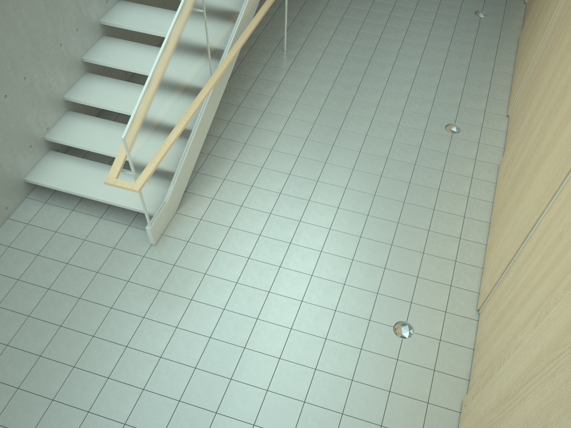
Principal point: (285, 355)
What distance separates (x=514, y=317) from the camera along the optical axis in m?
3.32

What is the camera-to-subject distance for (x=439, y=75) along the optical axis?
6.29 metres

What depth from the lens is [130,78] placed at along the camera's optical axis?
6.08 meters

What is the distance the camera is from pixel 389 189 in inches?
204

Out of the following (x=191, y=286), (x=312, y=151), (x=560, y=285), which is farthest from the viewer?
(x=312, y=151)

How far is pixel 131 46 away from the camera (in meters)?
5.29

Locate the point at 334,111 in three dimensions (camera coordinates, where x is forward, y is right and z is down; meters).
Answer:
(5.84, 0.60, -3.02)

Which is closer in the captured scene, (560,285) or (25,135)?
(560,285)

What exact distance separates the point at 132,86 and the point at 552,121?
4.18 meters

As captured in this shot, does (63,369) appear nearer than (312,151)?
Yes

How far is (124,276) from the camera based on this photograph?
4487mm

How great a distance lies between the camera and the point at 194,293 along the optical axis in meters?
4.41

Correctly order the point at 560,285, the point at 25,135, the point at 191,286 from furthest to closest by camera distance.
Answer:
the point at 25,135 > the point at 191,286 > the point at 560,285

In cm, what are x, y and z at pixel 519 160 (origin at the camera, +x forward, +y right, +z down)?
(447, 221, -184)

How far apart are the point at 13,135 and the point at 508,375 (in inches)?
193

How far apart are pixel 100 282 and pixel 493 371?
3.48 meters

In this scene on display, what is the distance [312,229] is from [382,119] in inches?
81.3

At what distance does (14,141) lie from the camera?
182 inches

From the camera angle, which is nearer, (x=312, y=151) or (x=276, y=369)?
(x=276, y=369)

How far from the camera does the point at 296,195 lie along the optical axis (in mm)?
5087

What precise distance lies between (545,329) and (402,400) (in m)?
1.48

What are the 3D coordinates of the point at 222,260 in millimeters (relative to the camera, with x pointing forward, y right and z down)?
(4614, -611, -928)

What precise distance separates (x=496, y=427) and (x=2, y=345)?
13.0ft
